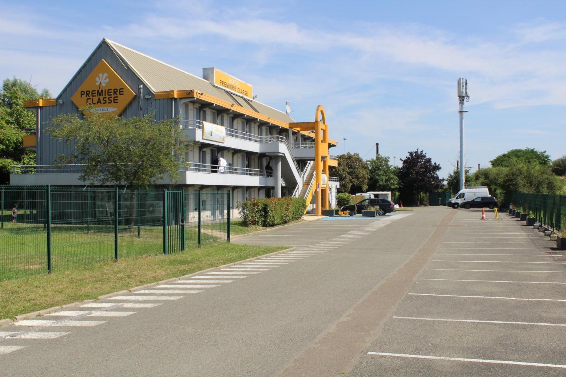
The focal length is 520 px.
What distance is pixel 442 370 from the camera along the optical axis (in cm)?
576

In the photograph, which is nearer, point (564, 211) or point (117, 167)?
point (564, 211)

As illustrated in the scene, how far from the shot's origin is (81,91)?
37344 millimetres

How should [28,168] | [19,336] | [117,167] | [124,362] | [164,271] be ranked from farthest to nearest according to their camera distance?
[28,168], [117,167], [164,271], [19,336], [124,362]

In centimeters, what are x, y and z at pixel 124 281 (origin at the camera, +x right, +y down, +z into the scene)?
(-365, 213, 1199)

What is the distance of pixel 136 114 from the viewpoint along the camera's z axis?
3556 cm

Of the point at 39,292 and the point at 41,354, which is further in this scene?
the point at 39,292

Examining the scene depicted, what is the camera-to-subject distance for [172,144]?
25500 mm

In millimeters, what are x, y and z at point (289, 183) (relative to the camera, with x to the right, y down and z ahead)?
(610, -434, 50094)

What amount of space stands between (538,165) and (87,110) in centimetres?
4531

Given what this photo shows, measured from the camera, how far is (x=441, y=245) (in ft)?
69.7

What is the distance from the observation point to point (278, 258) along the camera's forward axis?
57.6 ft

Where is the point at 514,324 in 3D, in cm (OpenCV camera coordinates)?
(351, 206, 792)

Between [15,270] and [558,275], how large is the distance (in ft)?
42.3

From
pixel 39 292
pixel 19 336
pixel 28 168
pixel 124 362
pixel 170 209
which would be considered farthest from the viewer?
pixel 28 168

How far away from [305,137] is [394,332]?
179ft

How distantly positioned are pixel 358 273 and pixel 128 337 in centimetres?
753

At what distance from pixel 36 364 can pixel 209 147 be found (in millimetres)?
33341

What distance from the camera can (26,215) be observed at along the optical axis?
485 inches

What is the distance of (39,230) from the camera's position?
12.6 m

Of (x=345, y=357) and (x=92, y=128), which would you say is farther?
(x=92, y=128)

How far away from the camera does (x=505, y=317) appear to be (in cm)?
845

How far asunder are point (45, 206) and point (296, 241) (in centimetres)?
1361
